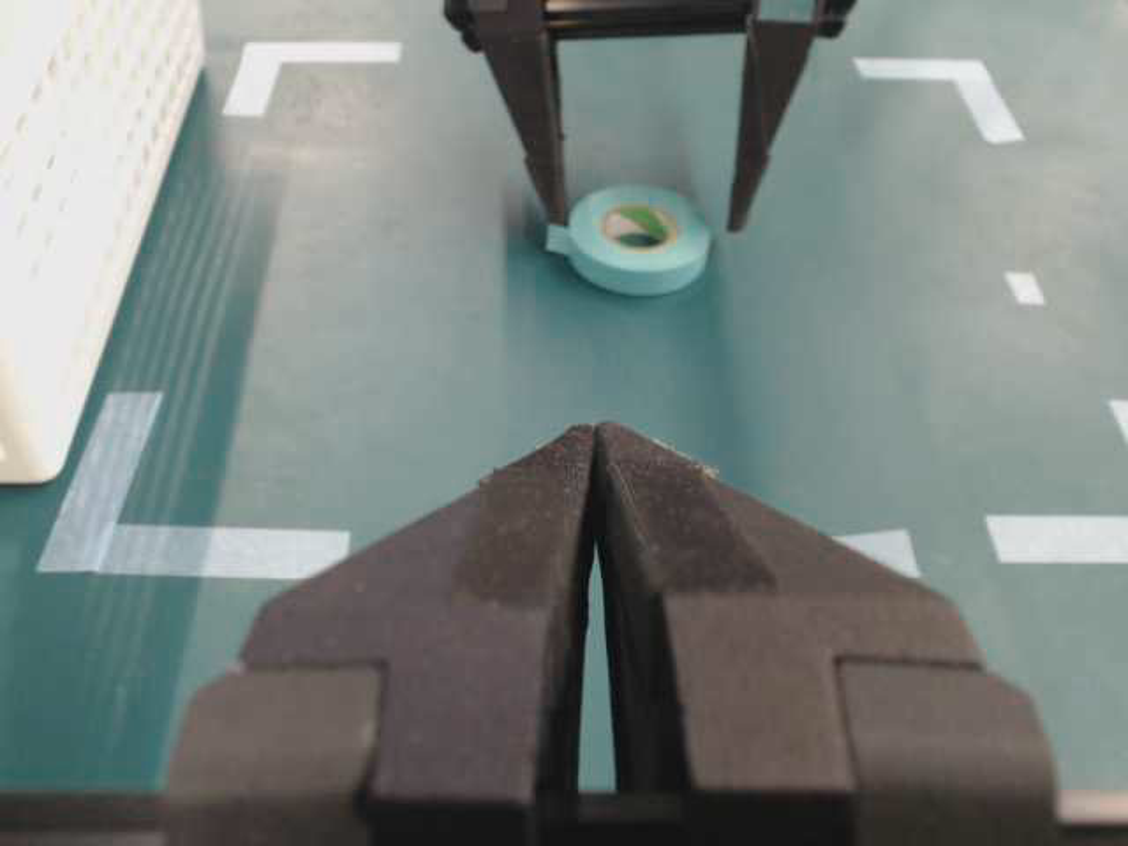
Prompt: How about the tape at (637, 238), does it exceed 3 centimetres across? (Y/N)
Response: Y

